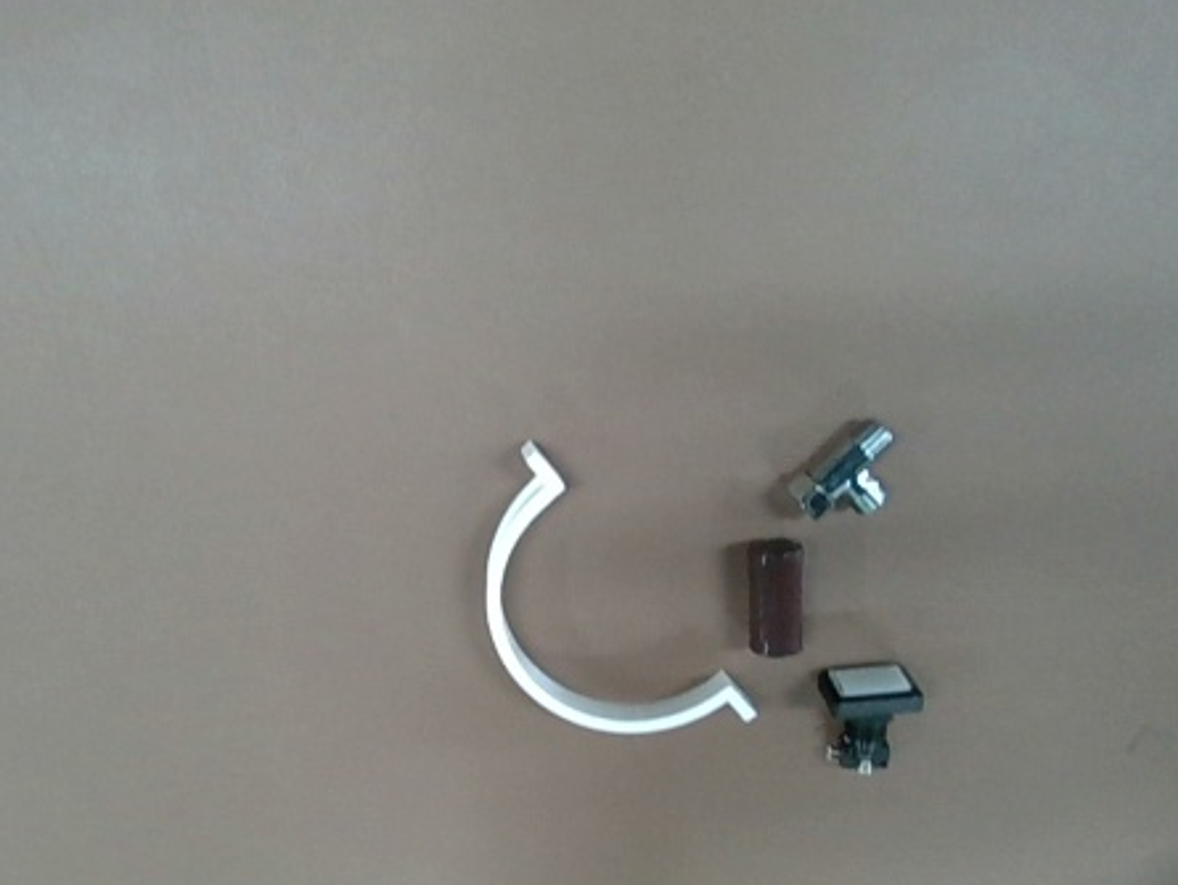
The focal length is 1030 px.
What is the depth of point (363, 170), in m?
0.505
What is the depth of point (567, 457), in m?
0.554
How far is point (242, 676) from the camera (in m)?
0.592
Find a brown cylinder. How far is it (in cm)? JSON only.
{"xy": [776, 560], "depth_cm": 54.8}
